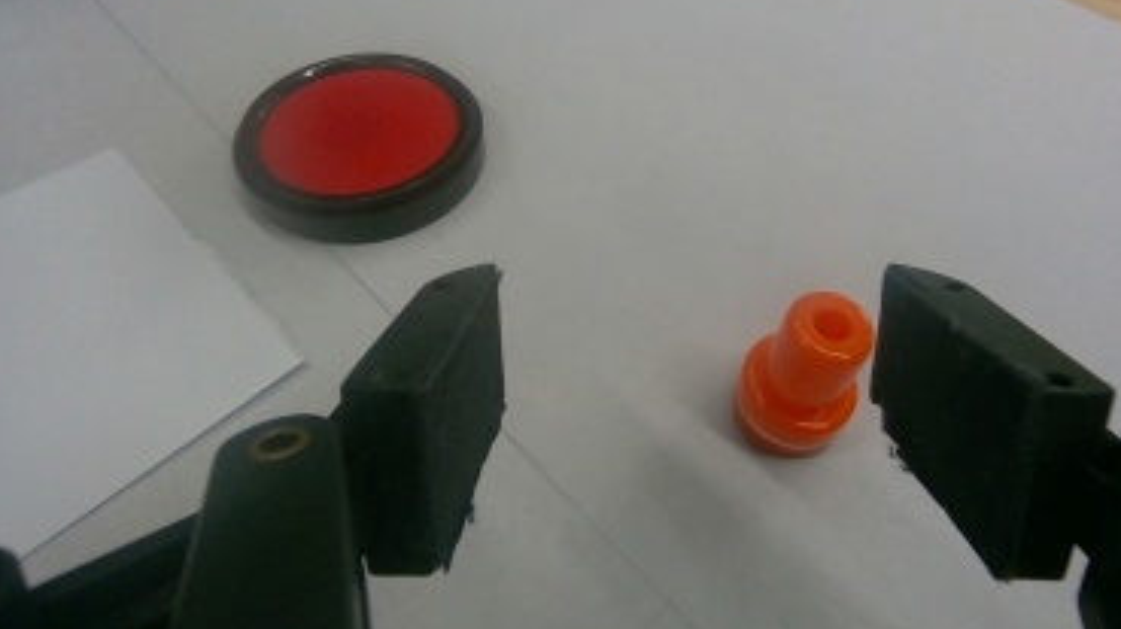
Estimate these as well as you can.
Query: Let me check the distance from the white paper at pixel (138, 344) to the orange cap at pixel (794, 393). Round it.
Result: 6 inches.
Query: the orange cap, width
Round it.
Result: 1 inch.
